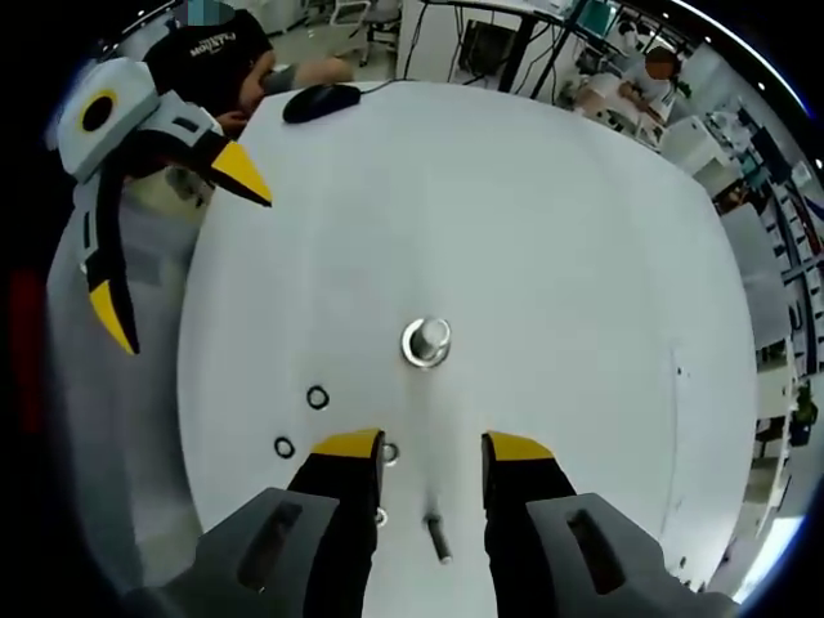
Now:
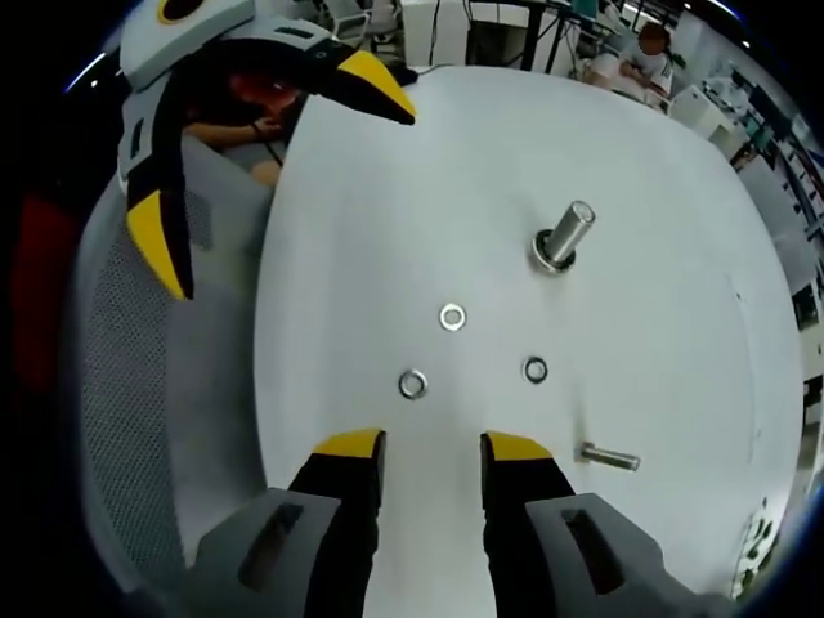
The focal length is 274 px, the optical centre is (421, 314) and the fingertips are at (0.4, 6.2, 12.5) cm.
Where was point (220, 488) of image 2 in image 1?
[162, 488]
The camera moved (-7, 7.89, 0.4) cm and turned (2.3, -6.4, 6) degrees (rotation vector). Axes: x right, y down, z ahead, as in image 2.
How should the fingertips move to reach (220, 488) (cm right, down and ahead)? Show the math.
Match in image 1: (162, 488)
Lens distortion: too large to triangulate
Depth by eye ≈ 14.2 cm
Right of the camera ≈ -16.3 cm
Down from the camera ≈ 14.1 cm
Offset = (right, down, depth) - fingertips = (-16.3, 14.1, 14.2) - (0.4, 6.2, 12.5) = (-16.7, 7.9, 1.7) cm
Would closing now pinch that exact spot? no
